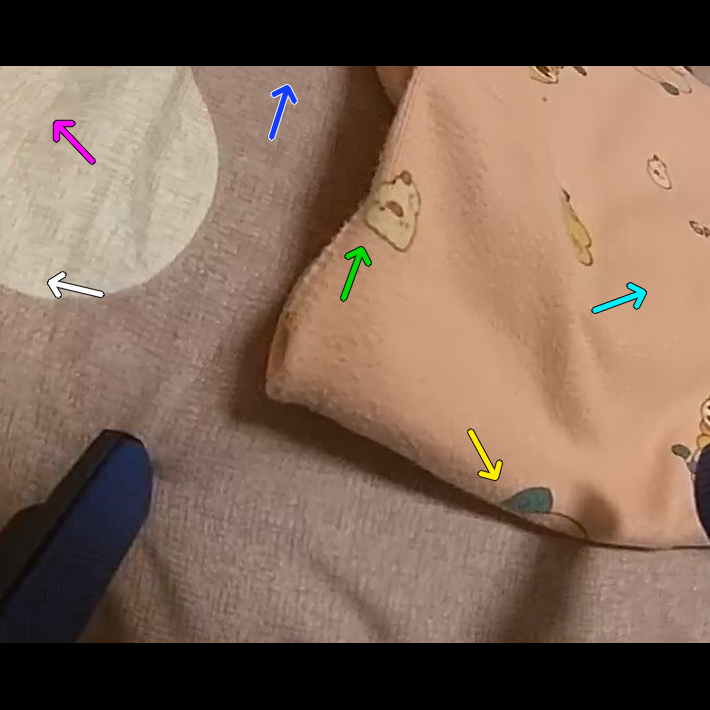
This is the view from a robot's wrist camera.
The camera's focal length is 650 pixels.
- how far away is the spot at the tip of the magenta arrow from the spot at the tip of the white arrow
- ~3.3 centimeters
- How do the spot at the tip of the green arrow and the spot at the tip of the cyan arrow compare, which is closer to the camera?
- the spot at the tip of the green arrow
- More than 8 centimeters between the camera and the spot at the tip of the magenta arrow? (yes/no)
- yes
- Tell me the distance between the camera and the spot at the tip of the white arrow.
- ~10.2 centimeters
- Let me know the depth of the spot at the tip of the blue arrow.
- ~14.3 centimeters
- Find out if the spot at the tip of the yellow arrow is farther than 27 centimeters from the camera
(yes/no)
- no
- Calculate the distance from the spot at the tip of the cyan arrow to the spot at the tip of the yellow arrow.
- ~6.9 centimeters
